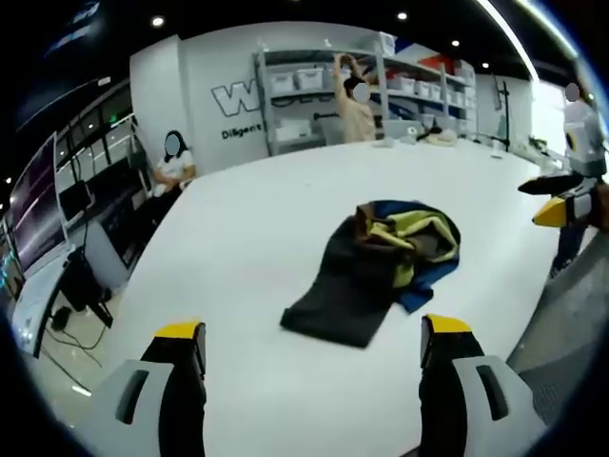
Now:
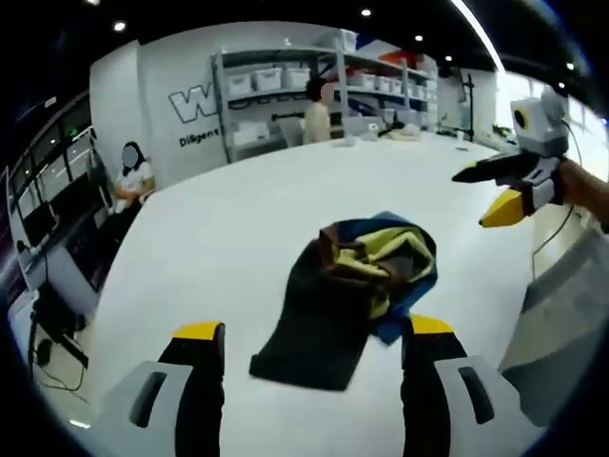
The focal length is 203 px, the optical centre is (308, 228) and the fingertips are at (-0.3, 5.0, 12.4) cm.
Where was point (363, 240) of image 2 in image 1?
[394, 217]
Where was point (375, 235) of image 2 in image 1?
[405, 215]
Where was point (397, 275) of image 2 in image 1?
[422, 249]
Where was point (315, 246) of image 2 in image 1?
[351, 222]
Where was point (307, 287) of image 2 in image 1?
[342, 253]
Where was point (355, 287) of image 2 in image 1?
[384, 252]
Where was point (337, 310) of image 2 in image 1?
[366, 275]
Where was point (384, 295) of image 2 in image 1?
[409, 265]
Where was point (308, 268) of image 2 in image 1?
[343, 239]
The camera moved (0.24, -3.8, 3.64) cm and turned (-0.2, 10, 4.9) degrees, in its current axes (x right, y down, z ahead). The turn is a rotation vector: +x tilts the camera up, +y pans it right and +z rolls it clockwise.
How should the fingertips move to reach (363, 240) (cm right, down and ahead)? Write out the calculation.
Match in image 1: (394, 217)
Lens distortion: small
With the camera's turn undone = (394, 217) rotated by (0.2, -10, -4.9) degrees = (354, 211)
Disparity in y = 211 - 240 = -29 px
Pixels from centre = 211 - 228 = -17 px
Depth = (focal length · move down - pixels from centre · move ahead) / disparity = (203 · (-3.8) - (-17) · 3.64) / (-29) = (-771.4 - (-61.88)) / (-29) = -709.52 / (-29) = 24.5 cm
Right of the camera = (x - centre x) · depth / focal length = (363 - 308) · 24.5 / 203 = 6.6 cm
Down from the camera = (y - centre y) · depth / focal length = (240 - 228) · 24.5 / 203 = 1.4 cm
From the fingertips = (right, down, depth) - fingertips = (6.6, 1.4, 24.5) - (-0.3, 5.0, 12.4) = (6.9, -3.6, 12.1) cm
Between the fingers? no
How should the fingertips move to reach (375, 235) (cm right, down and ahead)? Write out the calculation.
Match in image 1: (405, 215)
Lens distortion: too large to triangulate
Depth by eye ≈ 24.3 cm
Right of the camera ≈ 8.3 cm
Down from the camera ≈ 0.9 cm
From the fingertips = (right, down, depth) - fingertips = (8.3, 0.9, 24.3) - (-0.3, 5.0, 12.4) = (8.6, -4.1, 11.9) cm
Between the fingers? no
